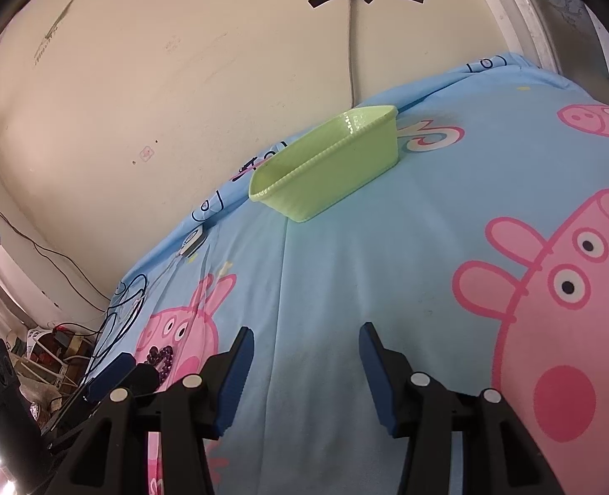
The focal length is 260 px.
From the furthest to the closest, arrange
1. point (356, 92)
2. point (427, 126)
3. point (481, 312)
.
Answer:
point (356, 92) > point (427, 126) > point (481, 312)

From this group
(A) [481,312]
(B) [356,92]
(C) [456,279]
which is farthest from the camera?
(B) [356,92]

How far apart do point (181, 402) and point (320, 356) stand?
89 mm

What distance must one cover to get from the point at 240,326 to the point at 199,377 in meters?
0.128

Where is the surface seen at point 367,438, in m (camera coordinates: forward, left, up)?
(0.086, -0.028, -0.082)

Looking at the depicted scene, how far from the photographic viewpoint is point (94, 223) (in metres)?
0.519

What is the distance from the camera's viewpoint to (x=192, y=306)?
0.278 meters

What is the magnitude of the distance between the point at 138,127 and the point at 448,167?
527mm

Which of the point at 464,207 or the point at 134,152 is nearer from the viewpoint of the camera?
the point at 464,207

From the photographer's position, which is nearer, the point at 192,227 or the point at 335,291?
the point at 335,291

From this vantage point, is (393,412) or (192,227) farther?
(192,227)

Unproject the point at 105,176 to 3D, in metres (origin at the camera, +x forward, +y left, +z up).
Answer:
(0.449, 0.460, 0.176)

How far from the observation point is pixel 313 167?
21.8 cm

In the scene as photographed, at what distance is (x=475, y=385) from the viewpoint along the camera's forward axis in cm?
7.6

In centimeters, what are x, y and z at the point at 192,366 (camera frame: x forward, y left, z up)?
(19.4, 10.0, -10.4)

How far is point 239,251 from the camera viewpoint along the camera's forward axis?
30.4cm

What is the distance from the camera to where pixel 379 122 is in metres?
0.204

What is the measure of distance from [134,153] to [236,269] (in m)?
0.391

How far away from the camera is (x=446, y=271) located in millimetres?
125

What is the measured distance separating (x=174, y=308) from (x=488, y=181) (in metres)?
0.372

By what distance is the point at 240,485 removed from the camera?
0.302ft

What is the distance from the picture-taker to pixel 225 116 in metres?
0.401

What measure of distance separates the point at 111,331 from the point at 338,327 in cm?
60.0
